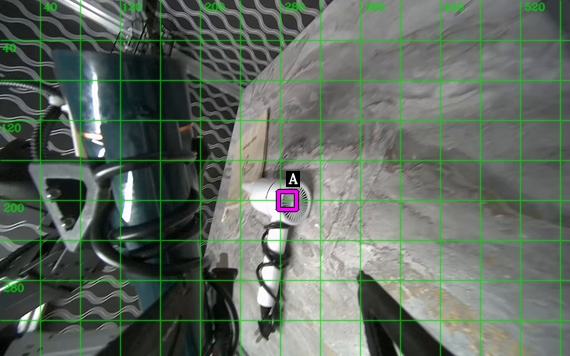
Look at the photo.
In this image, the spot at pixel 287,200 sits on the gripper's right.
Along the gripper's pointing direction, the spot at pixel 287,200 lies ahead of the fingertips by 20.6 cm.
